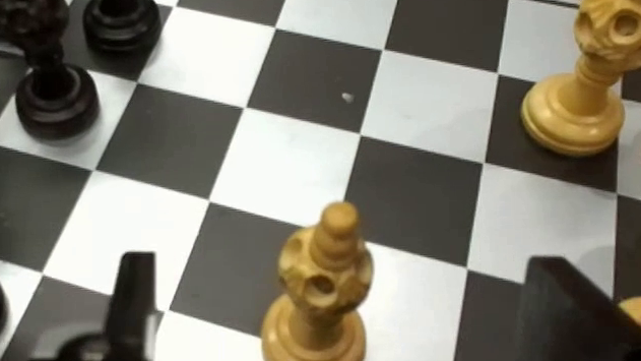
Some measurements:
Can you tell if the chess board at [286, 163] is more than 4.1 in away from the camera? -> yes
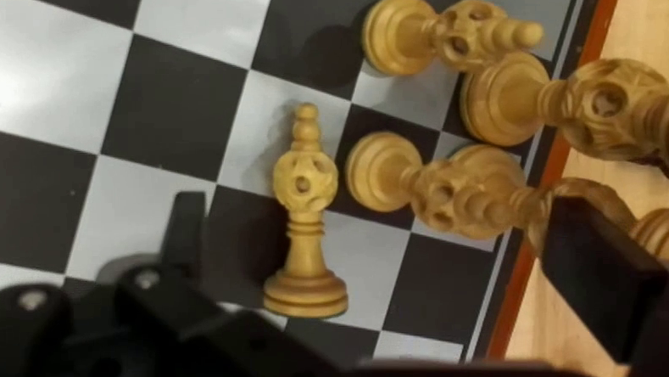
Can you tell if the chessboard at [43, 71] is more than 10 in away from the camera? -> no
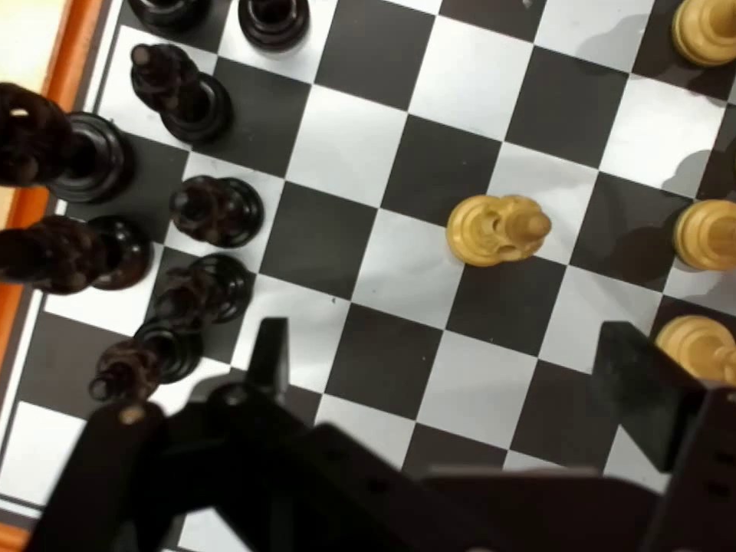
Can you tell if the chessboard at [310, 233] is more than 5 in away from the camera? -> yes
